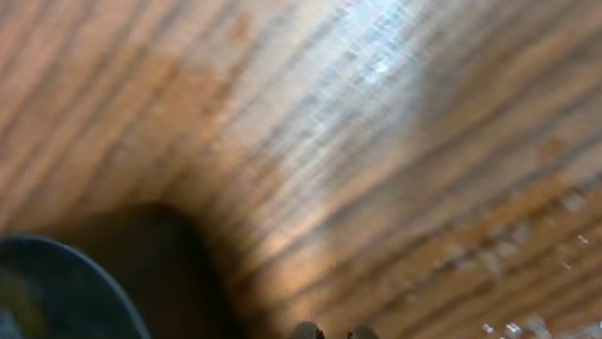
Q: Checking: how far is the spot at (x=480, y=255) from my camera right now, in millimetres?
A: 127 millimetres
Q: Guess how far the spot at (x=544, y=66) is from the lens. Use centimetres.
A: 11.3 centimetres
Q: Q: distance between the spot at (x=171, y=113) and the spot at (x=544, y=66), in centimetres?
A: 9.4 centimetres
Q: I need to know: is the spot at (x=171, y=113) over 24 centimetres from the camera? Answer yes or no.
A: No
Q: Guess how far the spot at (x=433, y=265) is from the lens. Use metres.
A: 0.132 metres
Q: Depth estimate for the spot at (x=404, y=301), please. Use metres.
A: 0.136 metres
